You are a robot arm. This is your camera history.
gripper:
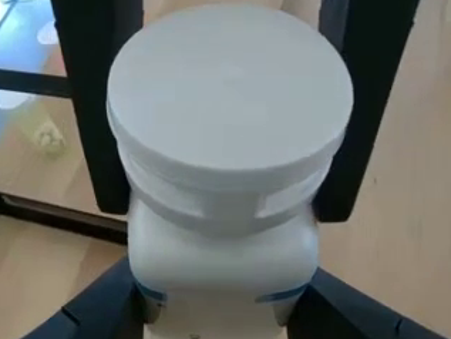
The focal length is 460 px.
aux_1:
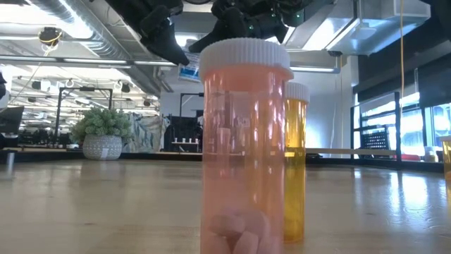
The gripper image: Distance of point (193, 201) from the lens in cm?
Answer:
about 7.2 centimetres
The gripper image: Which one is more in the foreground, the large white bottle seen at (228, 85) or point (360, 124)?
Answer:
the large white bottle seen at (228, 85)
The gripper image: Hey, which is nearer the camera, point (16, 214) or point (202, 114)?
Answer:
point (202, 114)
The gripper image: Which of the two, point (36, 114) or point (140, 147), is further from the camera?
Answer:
point (36, 114)
